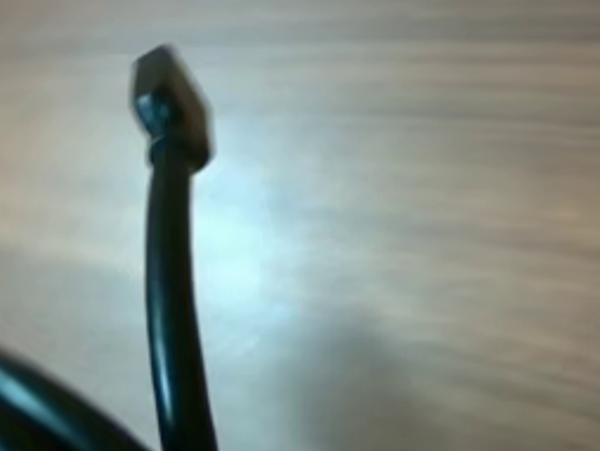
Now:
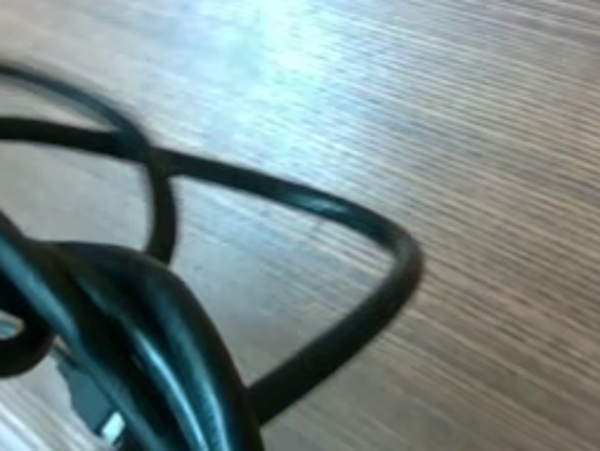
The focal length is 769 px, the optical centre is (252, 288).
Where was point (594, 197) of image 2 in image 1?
[575, 251]
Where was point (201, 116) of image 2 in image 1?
[260, 253]
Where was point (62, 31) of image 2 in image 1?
[129, 211]
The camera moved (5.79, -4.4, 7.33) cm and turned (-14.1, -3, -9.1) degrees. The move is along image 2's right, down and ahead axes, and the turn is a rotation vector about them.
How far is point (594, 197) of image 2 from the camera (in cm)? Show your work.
Same point in image 1: (575, 251)
Lens distortion: small
Corrected for the turn = (575, 251) rotated by (14.1, 3, 9.1) degrees = (653, 112)
Disparity in y = 112 - 197 = -85 px
Pixels from centre = 112 - 288 = -176 px
Depth = (focal length × move down - pixels from centre × move ahead) / disparity = (769 × (-4.4) - (-176) × 7.33) / (-85) = (-3383.6 - (-1290.08)) / (-85) = -2093.52 / (-85) = 24.6 cm
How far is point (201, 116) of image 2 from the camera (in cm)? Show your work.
Same point in image 1: (260, 253)
Lens distortion: small
Corrected for the turn = (260, 253) rotated by (14.1, 3, 9.1) degrees = (323, 63)
Disparity in x = 323 - 201 = 122 px
Pixels from centre = 323 - 252 = 71 px
Depth = (focal length × move right - pixels from centre × move ahead) / disparity = (769 × 5.79 - 71 × 7.33) / 122 = (4452.51 - 520.43) / 122 = 3932.08 / 122 = 32.2 cm
